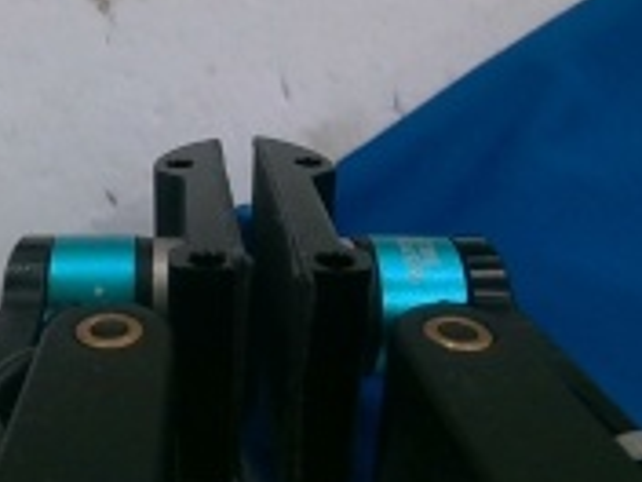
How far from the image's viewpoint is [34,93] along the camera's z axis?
0.127 meters

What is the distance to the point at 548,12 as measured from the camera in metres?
0.171

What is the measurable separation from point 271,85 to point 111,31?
3.1 centimetres

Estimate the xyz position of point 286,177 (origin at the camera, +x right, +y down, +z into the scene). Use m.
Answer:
(-0.005, -0.008, 0.098)

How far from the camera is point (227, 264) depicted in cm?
8.1

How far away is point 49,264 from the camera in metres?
0.082

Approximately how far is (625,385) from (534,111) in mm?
49

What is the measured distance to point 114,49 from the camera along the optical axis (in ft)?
0.446

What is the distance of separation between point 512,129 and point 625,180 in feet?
0.063

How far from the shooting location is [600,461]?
2.46 inches

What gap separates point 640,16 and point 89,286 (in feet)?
0.430

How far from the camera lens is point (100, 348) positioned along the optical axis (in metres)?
0.069

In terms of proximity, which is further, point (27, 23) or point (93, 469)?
point (27, 23)

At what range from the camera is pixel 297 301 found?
0.083 meters

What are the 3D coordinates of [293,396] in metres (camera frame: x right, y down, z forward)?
(-0.003, 0.016, 0.086)

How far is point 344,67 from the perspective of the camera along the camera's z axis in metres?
0.149

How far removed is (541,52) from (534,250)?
0.046m

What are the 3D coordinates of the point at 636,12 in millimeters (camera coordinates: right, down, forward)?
(61, -45, 169)
